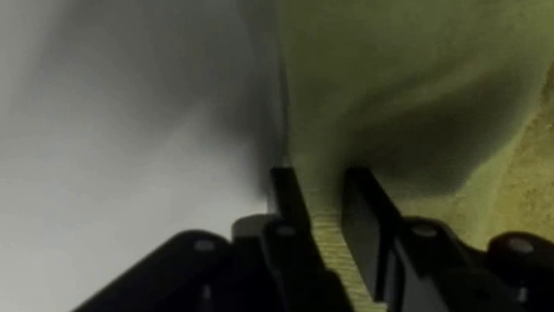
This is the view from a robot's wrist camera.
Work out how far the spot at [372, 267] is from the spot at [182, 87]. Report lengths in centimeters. approx. 7.1 cm
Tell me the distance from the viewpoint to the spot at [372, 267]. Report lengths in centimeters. approx. 14.8 cm
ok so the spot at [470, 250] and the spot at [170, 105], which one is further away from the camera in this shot the spot at [170, 105]
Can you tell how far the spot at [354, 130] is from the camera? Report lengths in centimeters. approx. 16.3 cm
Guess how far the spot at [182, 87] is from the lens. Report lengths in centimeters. approx. 16.0 cm
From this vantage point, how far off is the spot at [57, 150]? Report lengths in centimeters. approx. 16.6 cm
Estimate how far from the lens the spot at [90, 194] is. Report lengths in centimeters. approx. 17.5 cm
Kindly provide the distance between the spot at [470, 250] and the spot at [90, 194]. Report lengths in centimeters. approx. 11.0 cm
